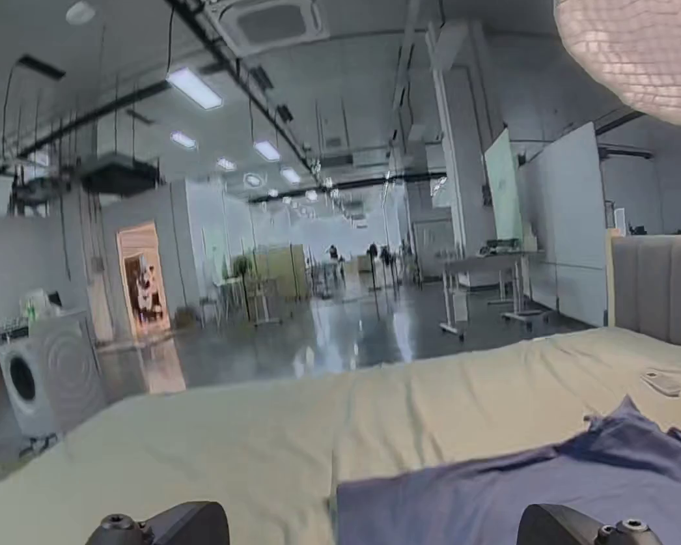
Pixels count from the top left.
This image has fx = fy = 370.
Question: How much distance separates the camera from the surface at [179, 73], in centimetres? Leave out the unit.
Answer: 392.6

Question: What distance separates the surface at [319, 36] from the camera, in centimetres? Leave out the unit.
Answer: 351.4

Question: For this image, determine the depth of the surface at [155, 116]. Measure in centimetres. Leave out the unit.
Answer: 662.9

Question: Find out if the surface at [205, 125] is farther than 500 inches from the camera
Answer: No

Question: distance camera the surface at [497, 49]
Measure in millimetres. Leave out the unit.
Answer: 6047

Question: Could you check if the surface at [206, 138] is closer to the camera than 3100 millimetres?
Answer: No

